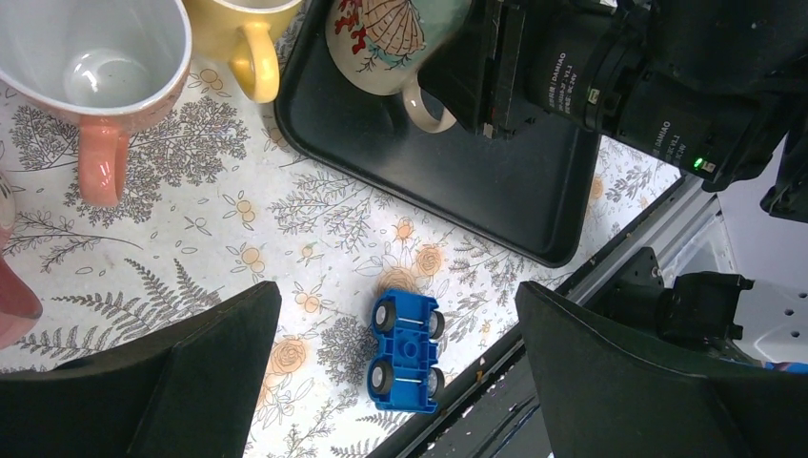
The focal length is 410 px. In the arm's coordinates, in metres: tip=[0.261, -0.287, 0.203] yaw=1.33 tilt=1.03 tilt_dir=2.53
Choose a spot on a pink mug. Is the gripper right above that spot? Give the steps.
Pink mug: at (21, 305)
Going straight down, the gripper lands at: (276, 268)
Offset right in the image ≈ -0.130 m
Offset up in the image ≈ -0.012 m
Image right, in the arm's axes = (cos(yaw), sin(yaw)) = (cos(1.33), sin(1.33)) = (0.238, 0.971)
Image up, in the arm's axes = (-sin(yaw), cos(yaw)) = (-0.971, 0.238)
Move = offset right * image right + offset up * image up = -0.130 * (0.238, 0.971) + (-0.012) * (-0.971, 0.238) = (-0.019, -0.129) m
New position = tip + move = (0.261, -0.287) + (-0.019, -0.129) = (0.242, -0.416) m
Length of the move = sqrt((-0.019)^2 + (-0.129)^2) = 0.130 m
Lined up (within 0.02 m)? 0.130 >= 0.02, so no
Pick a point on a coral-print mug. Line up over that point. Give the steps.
Coral-print mug: at (385, 33)
Going straight down, the gripper lands at: (276, 268)
Offset right in the image ≈ 0.053 m
Offset up in the image ≈ 0.162 m
Image right, in the arm's axes = (cos(yaw), sin(yaw)) = (cos(1.33), sin(1.33)) = (0.238, 0.971)
Image up, in the arm's axes = (-sin(yaw), cos(yaw)) = (-0.971, 0.238)
Move = offset right * image right + offset up * image up = 0.053 * (0.238, 0.971) + 0.162 * (-0.971, 0.238) = (-0.145, 0.090) m
New position = tip + move = (0.261, -0.287) + (-0.145, 0.090) = (0.116, -0.197) m
Length of the move = sqrt((-0.145)^2 + 0.090^2) = 0.171 m
Lined up before moving (within 0.02 m)? 0.171 >= 0.02, so no
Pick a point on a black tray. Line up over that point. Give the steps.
Black tray: at (506, 186)
Going straight down, the gripper lands at: (276, 268)
Offset right in the image ≈ 0.234 m
Offset up in the image ≈ 0.082 m
Image right, in the arm's axes = (cos(yaw), sin(yaw)) = (cos(1.33), sin(1.33)) = (0.238, 0.971)
Image up, in the arm's axes = (-sin(yaw), cos(yaw)) = (-0.971, 0.238)
Move = offset right * image right + offset up * image up = 0.234 * (0.238, 0.971) + 0.082 * (-0.971, 0.238) = (-0.024, 0.247) m
New position = tip + move = (0.261, -0.287) + (-0.024, 0.247) = (0.237, -0.040) m
Length of the move = sqrt((-0.024)^2 + 0.247^2) = 0.248 m
Lined up before moving (within 0.02 m)? 0.248 >= 0.02, so no
